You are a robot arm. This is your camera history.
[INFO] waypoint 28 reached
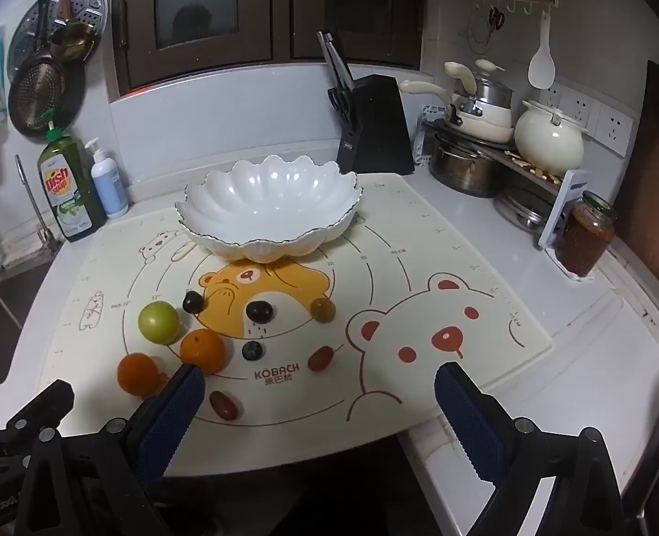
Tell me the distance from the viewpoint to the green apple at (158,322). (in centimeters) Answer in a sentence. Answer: The camera sees the green apple at (158,322) at a depth of 25.6 cm.
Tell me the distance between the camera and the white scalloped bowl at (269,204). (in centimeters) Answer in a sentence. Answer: The scene depth at the white scalloped bowl at (269,204) is 50.1 cm.
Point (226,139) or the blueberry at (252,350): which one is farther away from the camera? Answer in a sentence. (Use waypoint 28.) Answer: Comparing how far point (226,139) and the blueberry at (252,350) are from the camera, the farther is point (226,139).
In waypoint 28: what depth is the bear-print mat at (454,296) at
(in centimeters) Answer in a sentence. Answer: The camera's distance to the bear-print mat at (454,296) comes out to 34.9 cm.
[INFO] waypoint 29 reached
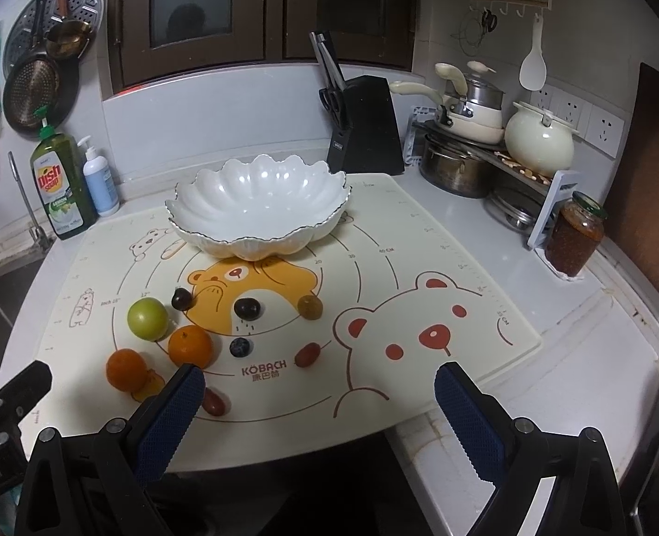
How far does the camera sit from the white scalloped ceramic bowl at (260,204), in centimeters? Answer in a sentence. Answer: The scene depth at the white scalloped ceramic bowl at (260,204) is 49.7 cm.
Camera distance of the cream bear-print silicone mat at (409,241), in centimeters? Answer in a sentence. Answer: Judging by eye, the cream bear-print silicone mat at (409,241) is 44.4 cm from the camera.
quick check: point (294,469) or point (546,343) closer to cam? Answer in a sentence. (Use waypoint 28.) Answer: Looking at point (294,469) and point (546,343), the camera sits closer to point (294,469).
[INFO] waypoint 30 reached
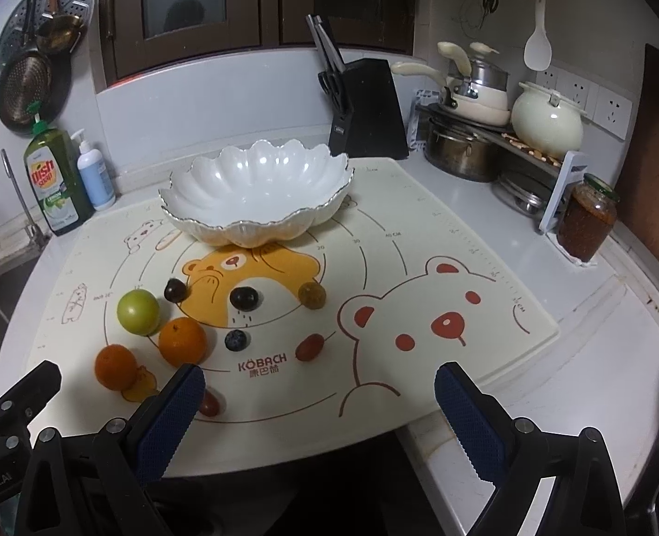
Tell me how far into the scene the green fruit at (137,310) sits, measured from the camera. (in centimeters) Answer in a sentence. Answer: The scene depth at the green fruit at (137,310) is 23.1 cm.
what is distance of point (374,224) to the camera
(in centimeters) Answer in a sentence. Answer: From the lens, point (374,224) is about 40.9 cm away.
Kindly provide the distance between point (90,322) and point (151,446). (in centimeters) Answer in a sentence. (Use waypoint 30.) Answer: The vector from point (90,322) to point (151,446) has a length of 31.5 cm.
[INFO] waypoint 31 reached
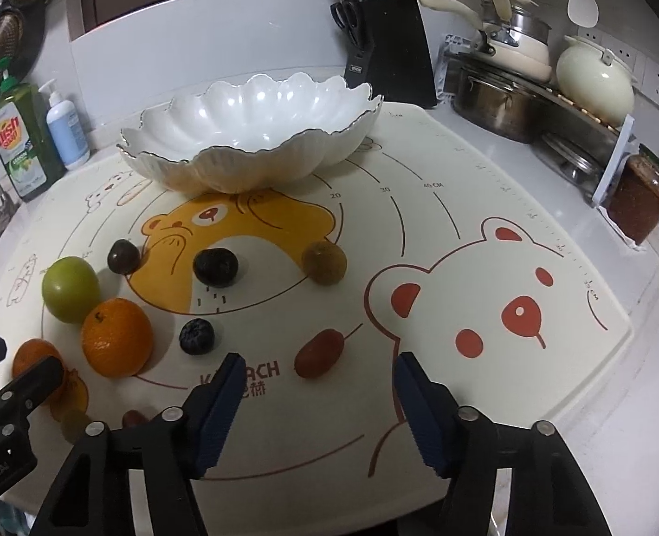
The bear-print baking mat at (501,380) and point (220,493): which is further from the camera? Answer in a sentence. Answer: For the bear-print baking mat at (501,380) versus point (220,493), the deeper object is the bear-print baking mat at (501,380).
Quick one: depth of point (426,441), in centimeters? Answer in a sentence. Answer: The estimated depth of point (426,441) from the camera is 7.2 cm.
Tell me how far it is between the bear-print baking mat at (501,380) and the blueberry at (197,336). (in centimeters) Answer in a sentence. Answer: The Euclidean distance from the bear-print baking mat at (501,380) to the blueberry at (197,336) measures 17.6 cm.
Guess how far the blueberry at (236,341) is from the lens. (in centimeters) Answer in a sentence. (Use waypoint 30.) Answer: Judging by eye, the blueberry at (236,341) is 24.3 cm from the camera.
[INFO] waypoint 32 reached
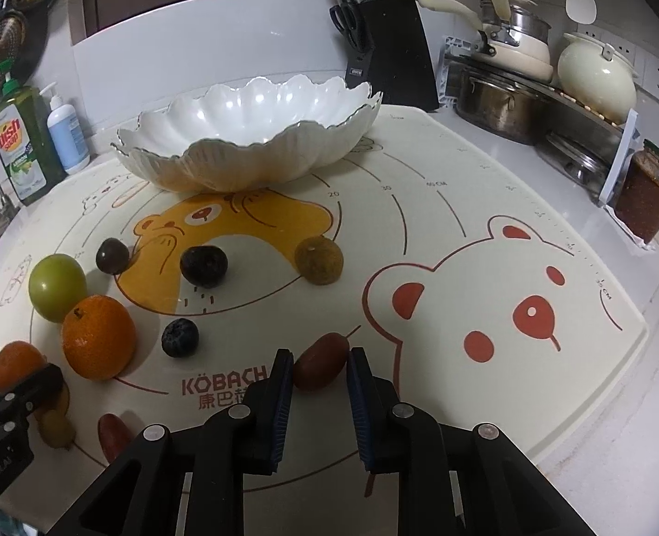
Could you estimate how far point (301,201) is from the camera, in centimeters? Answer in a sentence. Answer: The photo places point (301,201) at a depth of 23.0 cm.
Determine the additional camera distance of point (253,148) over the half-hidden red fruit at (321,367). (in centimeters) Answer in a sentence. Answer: The front-to-back separation from the half-hidden red fruit at (321,367) back to point (253,148) is 5.6 cm.
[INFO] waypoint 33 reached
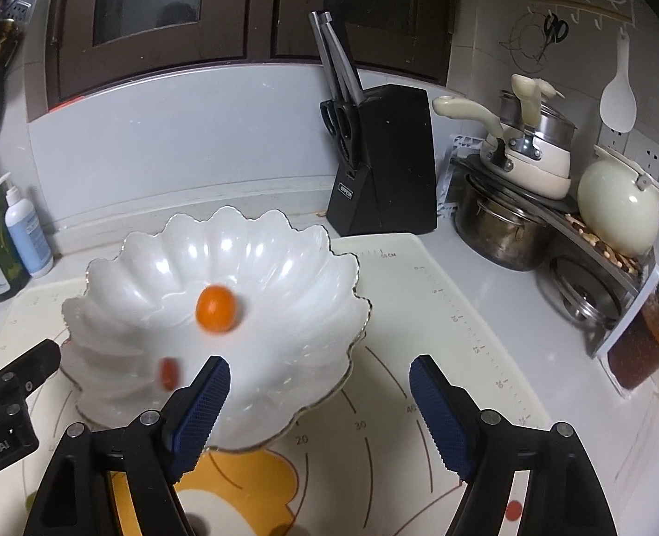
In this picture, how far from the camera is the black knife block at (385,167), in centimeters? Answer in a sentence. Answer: Measured from the camera, the black knife block at (385,167) is 35.6 cm away.
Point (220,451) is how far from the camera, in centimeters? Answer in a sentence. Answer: Along the camera's viewing axis, point (220,451) is 12.8 cm out.
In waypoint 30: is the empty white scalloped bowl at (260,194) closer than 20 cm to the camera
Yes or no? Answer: No
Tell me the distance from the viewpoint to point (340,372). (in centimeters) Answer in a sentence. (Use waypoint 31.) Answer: The camera's distance to point (340,372) comes out to 14.3 cm.
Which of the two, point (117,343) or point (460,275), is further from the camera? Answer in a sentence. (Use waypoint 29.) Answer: Between point (117,343) and point (460,275), the more distant from the lens is point (460,275).
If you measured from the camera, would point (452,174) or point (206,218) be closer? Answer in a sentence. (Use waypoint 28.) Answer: Between point (452,174) and point (206,218), the one more in the foreground is point (206,218).
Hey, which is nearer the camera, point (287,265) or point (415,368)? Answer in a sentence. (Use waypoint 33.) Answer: Looking at point (287,265) and point (415,368), the camera sits closer to point (415,368).
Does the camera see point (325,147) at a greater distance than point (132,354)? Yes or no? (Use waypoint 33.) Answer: Yes
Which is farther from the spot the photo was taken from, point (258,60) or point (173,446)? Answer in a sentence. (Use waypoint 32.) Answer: Out of point (258,60) and point (173,446), the one further from the camera is point (258,60).
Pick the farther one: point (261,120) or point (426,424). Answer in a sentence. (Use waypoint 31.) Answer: Between point (261,120) and point (426,424), the object deeper in the scene is point (261,120).
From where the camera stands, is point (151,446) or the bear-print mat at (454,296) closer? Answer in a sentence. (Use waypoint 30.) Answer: Between the bear-print mat at (454,296) and point (151,446), the nearer to the camera turns out to be point (151,446).
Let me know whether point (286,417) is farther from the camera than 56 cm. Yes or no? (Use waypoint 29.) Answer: No
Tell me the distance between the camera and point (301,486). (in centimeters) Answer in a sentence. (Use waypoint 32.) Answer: The distance between the lens and point (301,486) is 9.1 cm.
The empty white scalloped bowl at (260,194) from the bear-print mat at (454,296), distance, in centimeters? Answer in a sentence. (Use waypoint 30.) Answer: The distance from the empty white scalloped bowl at (260,194) to the bear-print mat at (454,296) is 34.3 cm.
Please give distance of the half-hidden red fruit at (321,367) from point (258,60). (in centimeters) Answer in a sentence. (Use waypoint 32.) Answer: In the real scene, the half-hidden red fruit at (321,367) and point (258,60) are separated by 53.0 cm, point to point.
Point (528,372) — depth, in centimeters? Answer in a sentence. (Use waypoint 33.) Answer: Point (528,372) lies at roughly 25.3 cm from the camera.
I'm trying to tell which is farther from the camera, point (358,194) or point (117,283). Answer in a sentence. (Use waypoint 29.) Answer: When point (358,194) and point (117,283) are compared by camera distance, the farther is point (358,194).
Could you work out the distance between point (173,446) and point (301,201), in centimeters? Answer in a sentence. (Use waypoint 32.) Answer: The direct distance between point (173,446) and point (301,201) works out to 20.2 cm.
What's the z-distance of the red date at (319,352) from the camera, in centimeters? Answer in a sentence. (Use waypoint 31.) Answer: The red date at (319,352) is at a depth of 14.8 cm.
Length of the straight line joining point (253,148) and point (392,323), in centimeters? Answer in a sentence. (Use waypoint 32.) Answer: Point (253,148) and point (392,323) sit about 13.8 cm from each other.
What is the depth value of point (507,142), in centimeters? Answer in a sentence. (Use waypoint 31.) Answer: The camera is separated from point (507,142) by 41.3 cm.
